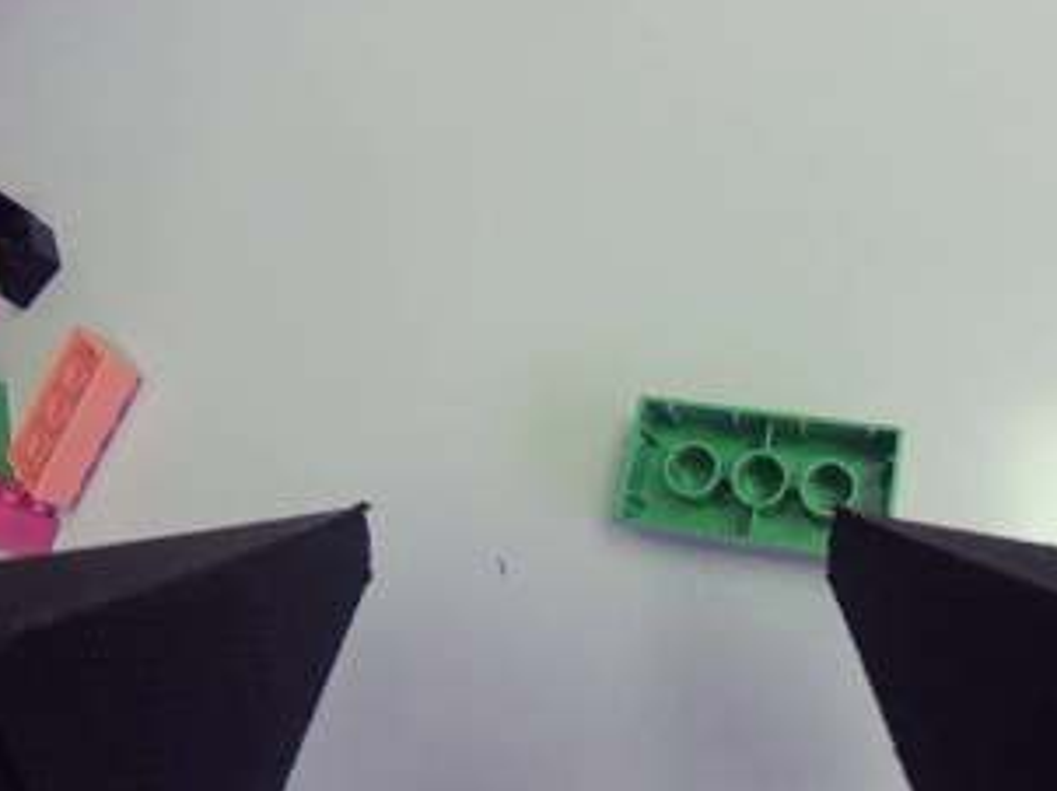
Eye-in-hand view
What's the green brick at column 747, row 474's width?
1.2 inches

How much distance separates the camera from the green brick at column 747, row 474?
7.1 inches

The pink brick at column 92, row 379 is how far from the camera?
9.7 inches

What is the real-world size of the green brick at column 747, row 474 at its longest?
2.5 inches

